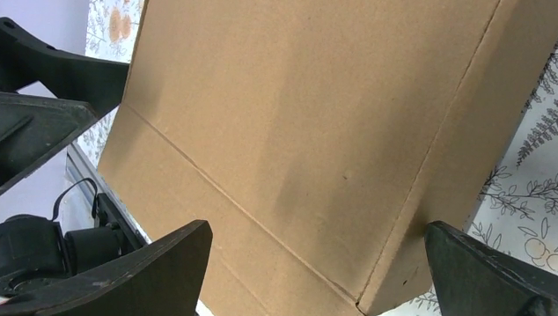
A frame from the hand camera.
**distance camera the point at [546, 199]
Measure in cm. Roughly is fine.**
By my estimate, the point at [546, 199] is 16 cm from the camera.

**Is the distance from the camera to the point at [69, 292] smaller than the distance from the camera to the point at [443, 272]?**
yep

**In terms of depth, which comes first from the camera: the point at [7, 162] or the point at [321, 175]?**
Of the point at [321, 175] and the point at [7, 162], the one nearer the lens is the point at [321, 175].

